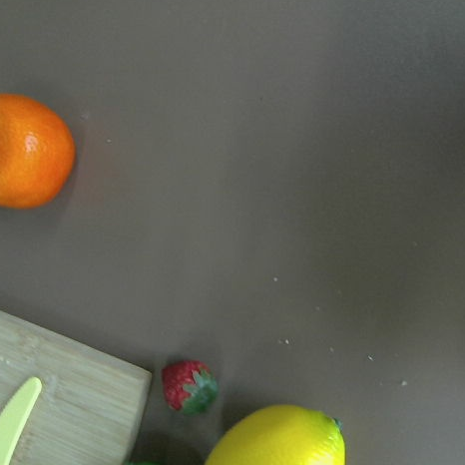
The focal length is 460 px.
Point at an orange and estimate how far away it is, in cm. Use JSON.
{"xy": [12, 151], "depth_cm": 27.4}
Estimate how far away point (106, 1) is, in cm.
31.9
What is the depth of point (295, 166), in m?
0.291
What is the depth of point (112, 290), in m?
0.319
